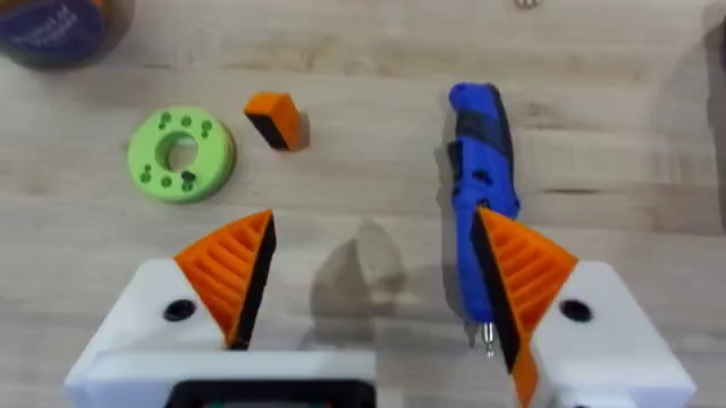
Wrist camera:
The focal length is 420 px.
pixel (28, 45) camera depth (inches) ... 14
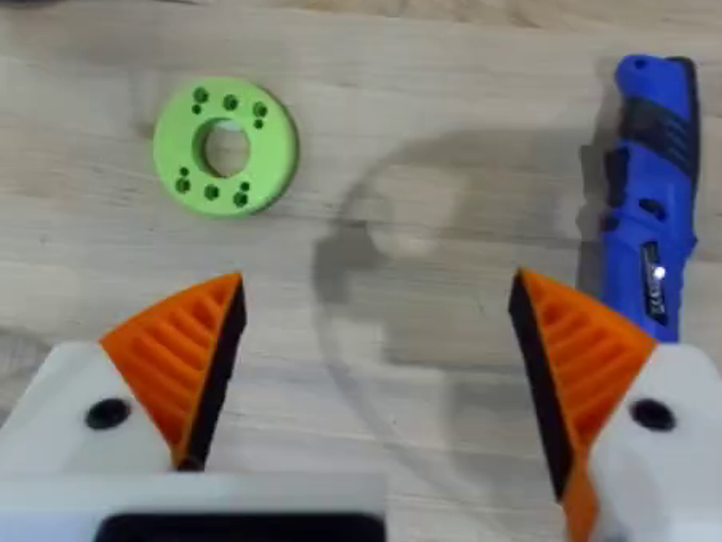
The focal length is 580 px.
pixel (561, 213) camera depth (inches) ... 15
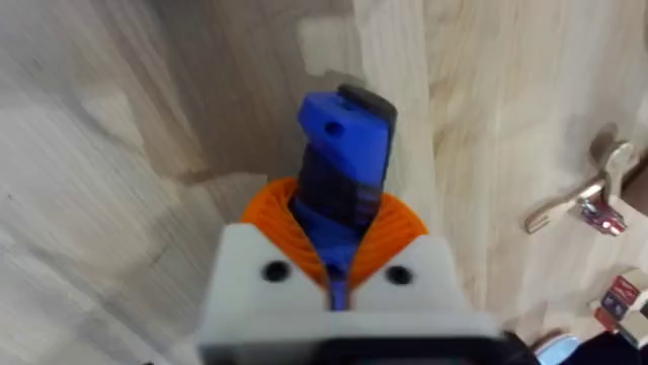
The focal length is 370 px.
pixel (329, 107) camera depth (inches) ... 6
